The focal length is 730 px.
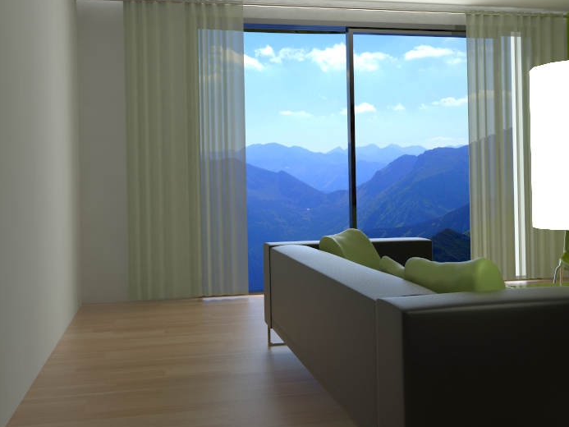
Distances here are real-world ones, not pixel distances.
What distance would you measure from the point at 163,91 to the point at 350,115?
5.60 ft

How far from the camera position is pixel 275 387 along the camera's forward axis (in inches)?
139

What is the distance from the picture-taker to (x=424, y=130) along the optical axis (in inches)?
504

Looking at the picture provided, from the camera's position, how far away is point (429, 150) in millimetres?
12805

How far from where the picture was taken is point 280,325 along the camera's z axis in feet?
12.9

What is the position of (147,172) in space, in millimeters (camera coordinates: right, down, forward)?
(-1159, -347, 6243)

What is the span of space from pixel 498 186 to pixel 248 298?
260cm

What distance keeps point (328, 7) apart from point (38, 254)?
12.0 ft

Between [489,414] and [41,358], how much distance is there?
111 inches

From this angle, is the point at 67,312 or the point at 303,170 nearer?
the point at 67,312

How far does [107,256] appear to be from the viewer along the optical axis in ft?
20.8

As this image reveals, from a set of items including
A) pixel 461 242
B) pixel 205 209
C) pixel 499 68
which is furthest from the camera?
pixel 461 242

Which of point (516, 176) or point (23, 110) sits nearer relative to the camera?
point (23, 110)

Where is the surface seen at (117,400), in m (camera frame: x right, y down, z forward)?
(-0.76, 0.85, 3.42)

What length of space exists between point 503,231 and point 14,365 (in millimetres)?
4858

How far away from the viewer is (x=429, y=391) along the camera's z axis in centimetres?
196

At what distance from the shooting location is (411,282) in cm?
249

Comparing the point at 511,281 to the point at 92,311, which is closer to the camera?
the point at 92,311

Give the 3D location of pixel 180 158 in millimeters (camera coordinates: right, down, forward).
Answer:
(-893, -471, 6303)

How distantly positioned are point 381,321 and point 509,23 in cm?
546

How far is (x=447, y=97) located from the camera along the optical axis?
12.7 m

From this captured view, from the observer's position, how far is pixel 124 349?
4.49 meters

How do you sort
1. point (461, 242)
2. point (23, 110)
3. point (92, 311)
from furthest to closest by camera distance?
point (461, 242) → point (92, 311) → point (23, 110)
